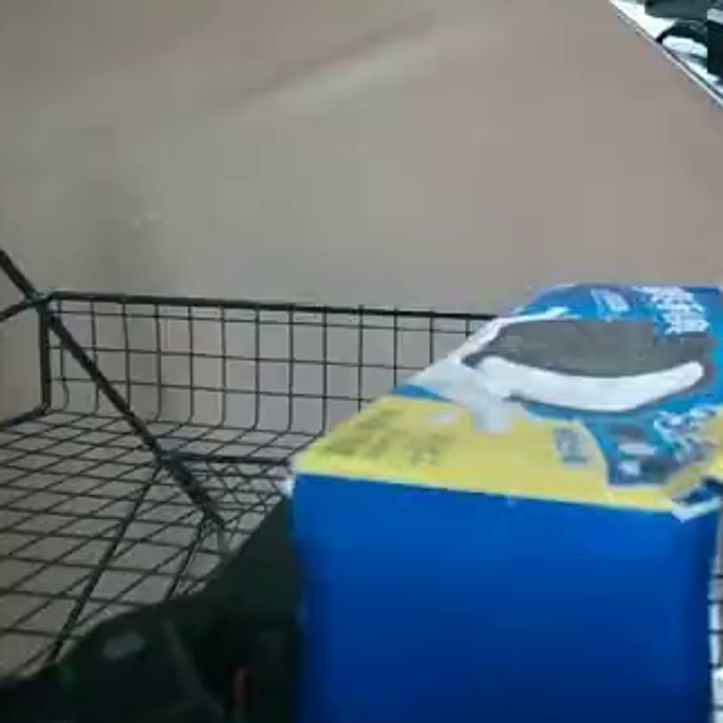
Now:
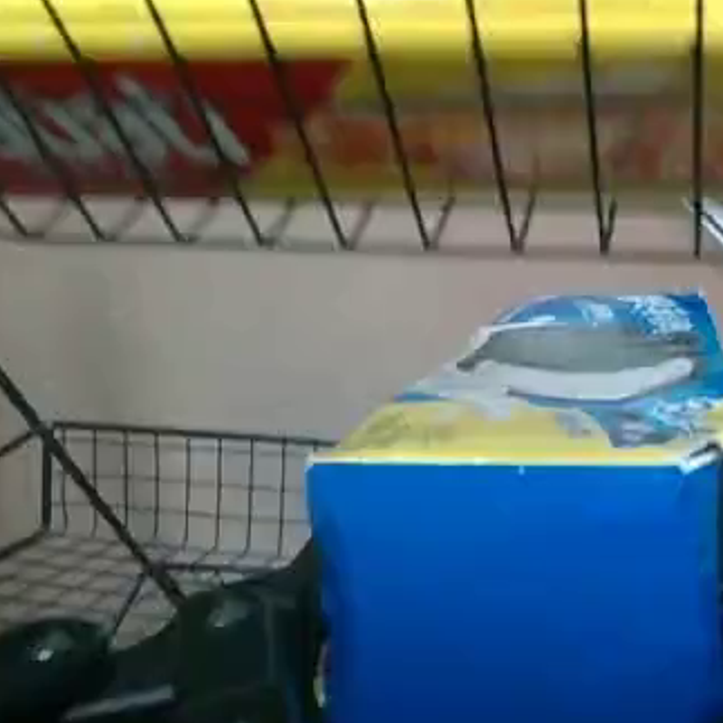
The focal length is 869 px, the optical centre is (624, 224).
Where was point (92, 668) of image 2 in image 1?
on the gripper
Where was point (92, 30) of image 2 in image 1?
out of view
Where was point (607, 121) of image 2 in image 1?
out of view
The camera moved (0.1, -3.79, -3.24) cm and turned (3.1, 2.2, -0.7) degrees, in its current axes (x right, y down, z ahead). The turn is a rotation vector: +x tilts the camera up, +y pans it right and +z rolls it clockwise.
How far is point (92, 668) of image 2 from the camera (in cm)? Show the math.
Match in image 1: it moves with the camera, so can't triangulate
Depth ≈ 9.3 cm
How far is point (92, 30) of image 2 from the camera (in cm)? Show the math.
Match in image 1: out of view, so can't triangulate
Depth ≈ 10.4 cm
